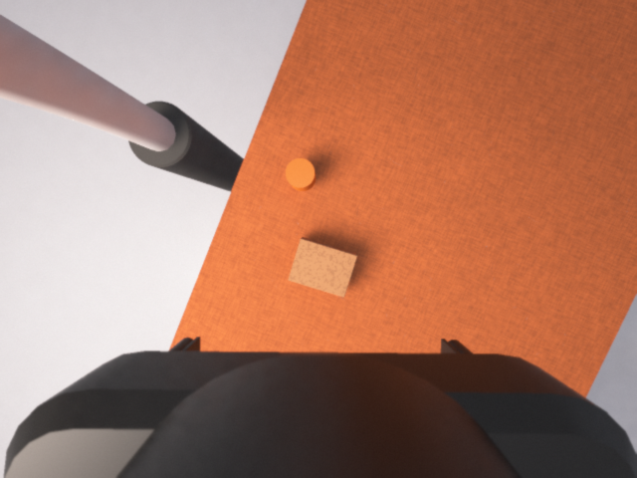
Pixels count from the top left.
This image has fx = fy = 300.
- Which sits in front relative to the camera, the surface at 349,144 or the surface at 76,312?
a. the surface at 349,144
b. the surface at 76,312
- a
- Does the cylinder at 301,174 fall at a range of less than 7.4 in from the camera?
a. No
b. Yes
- a
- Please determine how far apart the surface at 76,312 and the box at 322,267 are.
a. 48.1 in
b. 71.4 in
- a
